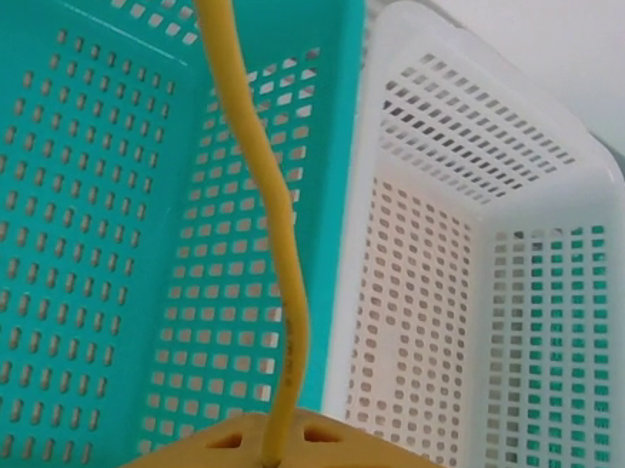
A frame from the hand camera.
Is the camera closer to the spot at (66, 52) than to the spot at (283, 443)? Write 1 for yes and 0 for no.
0
Is the camera closer to the spot at (89, 273) than to the spot at (417, 438)? Write 1 for yes and 0 for no.
1
